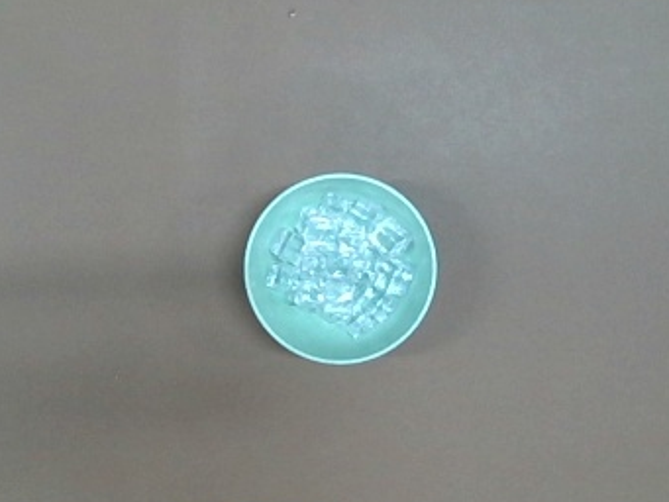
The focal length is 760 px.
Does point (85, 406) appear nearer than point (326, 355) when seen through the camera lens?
No

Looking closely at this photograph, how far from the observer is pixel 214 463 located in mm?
600

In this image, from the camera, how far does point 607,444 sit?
1.969ft

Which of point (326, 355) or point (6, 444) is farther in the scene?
point (6, 444)

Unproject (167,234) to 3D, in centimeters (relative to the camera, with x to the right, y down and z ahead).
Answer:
(-12.9, -1.2, 58.1)

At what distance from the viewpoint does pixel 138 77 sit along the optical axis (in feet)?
1.864

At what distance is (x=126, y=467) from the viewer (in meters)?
0.600

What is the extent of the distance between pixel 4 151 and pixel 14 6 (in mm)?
108

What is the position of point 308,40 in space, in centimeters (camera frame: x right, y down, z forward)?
(-1.9, -15.6, 56.7)

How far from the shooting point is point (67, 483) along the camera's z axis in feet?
1.972

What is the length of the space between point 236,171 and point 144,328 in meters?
0.142

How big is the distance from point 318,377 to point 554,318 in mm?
187

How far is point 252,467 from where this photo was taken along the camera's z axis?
60.1cm

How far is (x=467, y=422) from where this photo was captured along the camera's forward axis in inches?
23.52

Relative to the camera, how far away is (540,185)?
579 mm

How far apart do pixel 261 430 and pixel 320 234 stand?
166mm

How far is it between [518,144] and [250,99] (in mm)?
204

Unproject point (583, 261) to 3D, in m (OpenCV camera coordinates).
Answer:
(0.189, 0.009, 0.584)

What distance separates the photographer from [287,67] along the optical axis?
56.9 cm

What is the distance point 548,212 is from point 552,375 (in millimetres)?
127
